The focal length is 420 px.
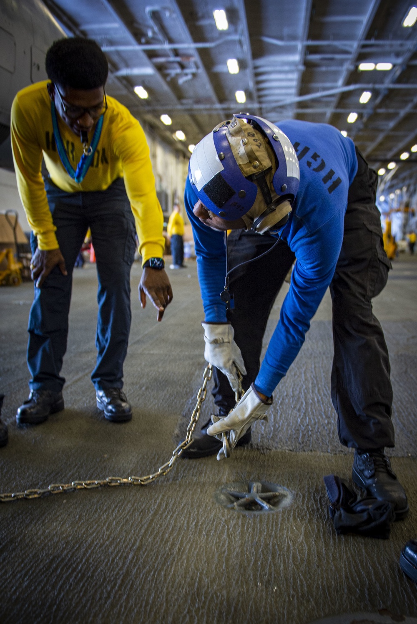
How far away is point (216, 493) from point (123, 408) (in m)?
0.84

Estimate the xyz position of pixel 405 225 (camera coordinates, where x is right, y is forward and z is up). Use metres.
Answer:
(13.30, 28.08, 5.84)

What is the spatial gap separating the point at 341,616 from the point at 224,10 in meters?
12.1

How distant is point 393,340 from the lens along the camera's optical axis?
158 inches

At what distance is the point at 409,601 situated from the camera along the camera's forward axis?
1097mm

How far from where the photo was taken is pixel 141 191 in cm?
212

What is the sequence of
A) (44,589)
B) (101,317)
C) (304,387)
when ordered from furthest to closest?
1. (304,387)
2. (101,317)
3. (44,589)

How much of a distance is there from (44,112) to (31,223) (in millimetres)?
555

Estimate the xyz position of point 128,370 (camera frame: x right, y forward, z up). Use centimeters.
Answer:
(-61, 314, -44)

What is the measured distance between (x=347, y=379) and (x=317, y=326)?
3200 millimetres

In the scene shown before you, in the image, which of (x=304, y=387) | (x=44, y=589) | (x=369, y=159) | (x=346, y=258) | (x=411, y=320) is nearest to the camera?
(x=44, y=589)

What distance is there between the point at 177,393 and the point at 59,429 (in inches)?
30.5

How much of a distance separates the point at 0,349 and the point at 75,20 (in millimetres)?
10958

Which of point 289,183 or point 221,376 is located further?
point 221,376

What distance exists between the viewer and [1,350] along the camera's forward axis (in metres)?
3.71

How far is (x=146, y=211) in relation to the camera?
212 cm

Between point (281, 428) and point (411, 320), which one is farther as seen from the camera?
point (411, 320)

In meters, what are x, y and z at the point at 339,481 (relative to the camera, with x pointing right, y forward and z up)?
(0.48, 1.54, -0.63)

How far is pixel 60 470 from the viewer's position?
1.75 m

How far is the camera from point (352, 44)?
11719 mm

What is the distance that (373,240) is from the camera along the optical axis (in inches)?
63.0

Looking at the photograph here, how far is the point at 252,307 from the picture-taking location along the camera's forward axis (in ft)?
6.01

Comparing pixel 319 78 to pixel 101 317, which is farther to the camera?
pixel 319 78
